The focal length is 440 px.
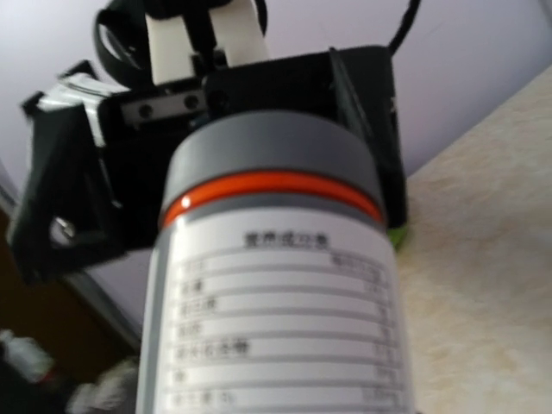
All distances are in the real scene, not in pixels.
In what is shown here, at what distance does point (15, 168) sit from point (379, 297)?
2.729 feet

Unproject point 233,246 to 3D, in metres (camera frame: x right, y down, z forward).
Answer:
(-0.006, 0.006, 0.070)

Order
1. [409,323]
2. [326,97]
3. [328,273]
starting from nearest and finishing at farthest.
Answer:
1. [328,273]
2. [326,97]
3. [409,323]

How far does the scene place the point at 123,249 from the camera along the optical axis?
7.03 inches

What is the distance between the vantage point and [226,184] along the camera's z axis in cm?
7.8

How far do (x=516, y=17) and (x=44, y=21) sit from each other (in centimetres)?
87.1

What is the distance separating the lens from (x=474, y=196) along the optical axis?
57.9 centimetres

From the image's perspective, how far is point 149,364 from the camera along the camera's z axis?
69mm

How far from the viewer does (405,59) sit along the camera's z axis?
75.3cm

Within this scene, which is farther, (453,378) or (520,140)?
(520,140)

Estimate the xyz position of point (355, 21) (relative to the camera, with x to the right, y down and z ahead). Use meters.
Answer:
(0.146, -0.323, 0.726)

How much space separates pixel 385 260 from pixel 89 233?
125 mm

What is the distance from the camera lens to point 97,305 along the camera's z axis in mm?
812

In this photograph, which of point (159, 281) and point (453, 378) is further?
point (453, 378)

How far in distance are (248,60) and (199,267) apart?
133 millimetres

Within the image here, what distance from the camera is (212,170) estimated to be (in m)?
0.08

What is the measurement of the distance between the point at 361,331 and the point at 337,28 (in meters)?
0.74

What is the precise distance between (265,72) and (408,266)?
45.2 centimetres

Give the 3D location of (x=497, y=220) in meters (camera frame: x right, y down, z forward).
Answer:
(0.277, 0.016, 0.505)

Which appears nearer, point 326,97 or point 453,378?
point 326,97

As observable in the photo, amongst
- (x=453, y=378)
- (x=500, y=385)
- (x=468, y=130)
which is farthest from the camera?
(x=468, y=130)

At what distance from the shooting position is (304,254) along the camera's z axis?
6.9cm

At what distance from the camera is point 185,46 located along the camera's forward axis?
218 mm
